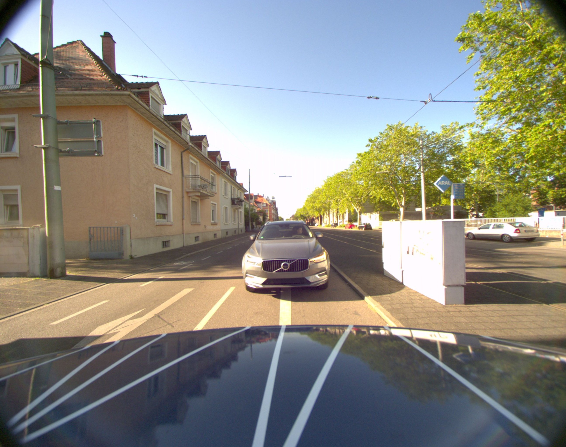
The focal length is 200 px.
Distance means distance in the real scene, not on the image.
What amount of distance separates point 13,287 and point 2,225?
297 inches

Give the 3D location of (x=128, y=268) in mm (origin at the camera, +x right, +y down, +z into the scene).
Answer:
(-6302, 1737, 8064)

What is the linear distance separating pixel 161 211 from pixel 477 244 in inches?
795

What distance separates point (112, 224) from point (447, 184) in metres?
31.3

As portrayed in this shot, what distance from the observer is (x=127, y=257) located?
9087 millimetres

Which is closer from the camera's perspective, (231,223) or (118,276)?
(118,276)

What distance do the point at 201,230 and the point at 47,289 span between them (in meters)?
11.6

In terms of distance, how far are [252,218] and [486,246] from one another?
110ft

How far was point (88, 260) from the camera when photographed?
884 centimetres

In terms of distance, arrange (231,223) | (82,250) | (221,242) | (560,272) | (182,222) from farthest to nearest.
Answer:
(231,223), (221,242), (182,222), (82,250), (560,272)

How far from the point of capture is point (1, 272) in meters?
5.81

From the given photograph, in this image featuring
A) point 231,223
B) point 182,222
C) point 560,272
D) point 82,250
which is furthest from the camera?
point 231,223

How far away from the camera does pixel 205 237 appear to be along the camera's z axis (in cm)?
1764

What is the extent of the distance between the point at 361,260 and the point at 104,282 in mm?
8817

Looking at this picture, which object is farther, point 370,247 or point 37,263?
point 370,247

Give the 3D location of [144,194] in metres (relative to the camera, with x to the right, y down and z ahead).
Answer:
(-7.22, -1.60, 10.29)

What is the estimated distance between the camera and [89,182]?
9.20m

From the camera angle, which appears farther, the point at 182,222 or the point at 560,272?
the point at 182,222

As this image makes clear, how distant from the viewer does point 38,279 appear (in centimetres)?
582

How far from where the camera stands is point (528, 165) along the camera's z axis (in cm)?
1568

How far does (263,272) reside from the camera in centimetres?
379

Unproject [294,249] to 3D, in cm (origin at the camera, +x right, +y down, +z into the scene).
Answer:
(24, 55, 456)

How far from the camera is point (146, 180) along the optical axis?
412 inches
